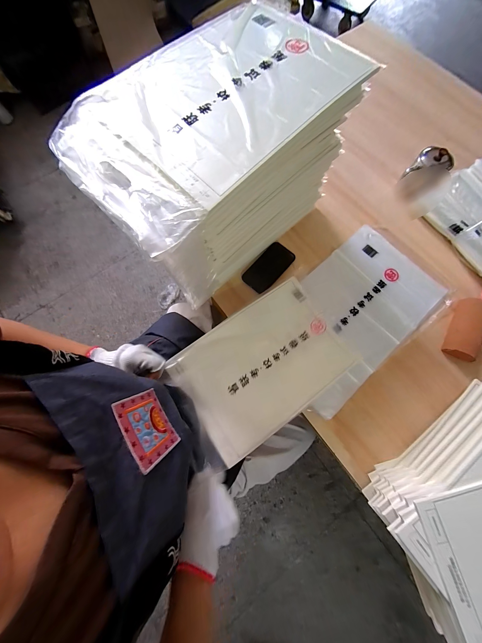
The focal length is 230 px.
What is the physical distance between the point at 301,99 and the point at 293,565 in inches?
67.60

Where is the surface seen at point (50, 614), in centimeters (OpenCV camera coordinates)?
(-11.0, 16.9, 13.0)

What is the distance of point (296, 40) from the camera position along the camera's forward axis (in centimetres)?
36.8

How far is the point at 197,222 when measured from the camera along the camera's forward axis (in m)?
0.297

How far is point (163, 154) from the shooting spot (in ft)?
1.031

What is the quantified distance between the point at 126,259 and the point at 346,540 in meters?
2.049

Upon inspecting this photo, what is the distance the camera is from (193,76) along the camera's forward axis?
0.344 meters

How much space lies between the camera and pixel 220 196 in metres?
0.298

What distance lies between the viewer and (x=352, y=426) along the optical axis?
51.9 centimetres

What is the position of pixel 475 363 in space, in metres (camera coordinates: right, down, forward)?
(0.565, 0.101, 0.543)

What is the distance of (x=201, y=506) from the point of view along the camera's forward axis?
33.7 centimetres

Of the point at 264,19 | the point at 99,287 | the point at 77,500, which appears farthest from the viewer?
the point at 99,287

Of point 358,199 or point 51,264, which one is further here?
point 51,264

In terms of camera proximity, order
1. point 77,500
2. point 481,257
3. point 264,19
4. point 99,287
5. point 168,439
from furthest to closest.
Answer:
point 99,287
point 481,257
point 264,19
point 168,439
point 77,500

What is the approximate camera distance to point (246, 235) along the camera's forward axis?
0.492 m

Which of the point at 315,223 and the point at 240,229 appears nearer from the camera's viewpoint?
the point at 240,229

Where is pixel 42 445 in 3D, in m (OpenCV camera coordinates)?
(-0.154, 0.096, 0.175)

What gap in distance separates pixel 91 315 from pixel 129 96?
4.941ft

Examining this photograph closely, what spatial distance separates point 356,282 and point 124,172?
56.9 cm

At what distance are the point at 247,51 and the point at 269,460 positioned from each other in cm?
79.5

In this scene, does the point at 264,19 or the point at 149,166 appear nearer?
the point at 149,166

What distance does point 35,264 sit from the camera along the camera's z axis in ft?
5.119

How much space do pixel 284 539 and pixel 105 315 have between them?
1.661 m
